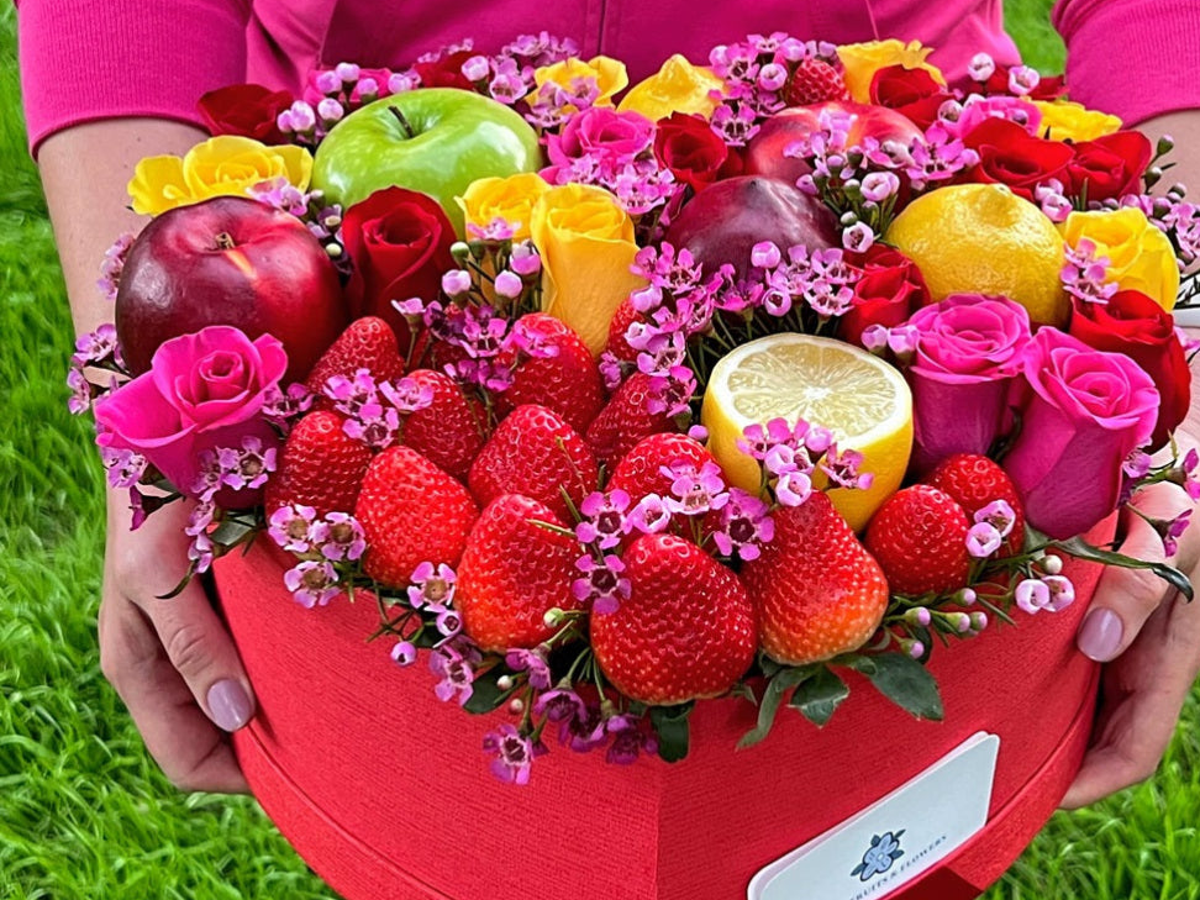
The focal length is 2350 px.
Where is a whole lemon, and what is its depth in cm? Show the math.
Location: (985, 248)
Edges: (903, 211), (1068, 296)
Size in the image = sqrt((1068 - 903)^2 + (296 - 211)^2) = 186 px
Physical size ≈ 5.6 cm
Distance = focal length * physical size / size in the image = 2350 * 5.6 / 186 = 70.8 cm
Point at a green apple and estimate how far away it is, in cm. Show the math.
Location: (424, 147)
Edges: (317, 161), (535, 133)
Size in the image = sqrt((535 - 317)^2 + (161 - 133)^2) = 220 px
Physical size ≈ 7.1 cm
Distance = focal length * physical size / size in the image = 2350 * 7.1 / 220 = 75.8 cm
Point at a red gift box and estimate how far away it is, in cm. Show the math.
Location: (629, 836)
Edges: (262, 801), (1037, 829)
Size in the image = sqrt((1037 - 262)^2 + (829 - 801)^2) = 776 px
Physical size ≈ 23.3 cm
Distance = focal length * physical size / size in the image = 2350 * 23.3 / 776 = 70.6 cm
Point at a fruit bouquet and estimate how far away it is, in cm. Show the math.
Location: (658, 369)
Edges: (70, 377), (1189, 353)
Size in the image = sqrt((1189 - 70)^2 + (377 - 353)^2) = 1119 px
Physical size ≈ 32.8 cm
Distance = focal length * physical size / size in the image = 2350 * 32.8 / 1119 = 68.9 cm
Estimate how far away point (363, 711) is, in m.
0.699
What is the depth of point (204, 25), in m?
0.826
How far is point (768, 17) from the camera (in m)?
0.845
